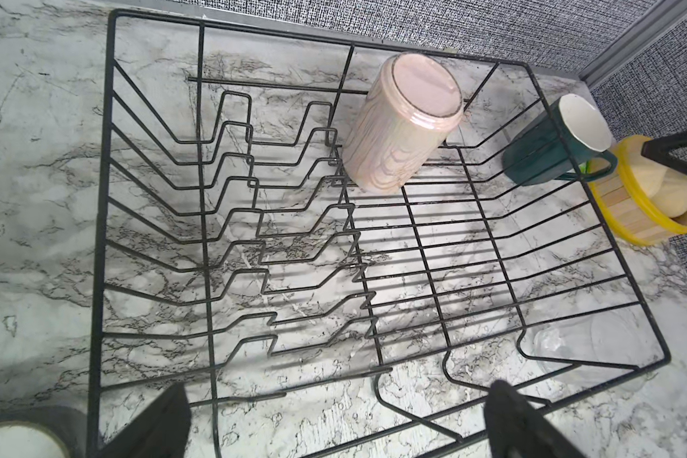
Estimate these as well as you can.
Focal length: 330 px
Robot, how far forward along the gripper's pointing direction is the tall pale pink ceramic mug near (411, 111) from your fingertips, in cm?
About 21.9 cm.
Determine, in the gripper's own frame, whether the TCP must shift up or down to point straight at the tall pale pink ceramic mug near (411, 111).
Up.
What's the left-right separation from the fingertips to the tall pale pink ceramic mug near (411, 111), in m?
Right 0.067 m.
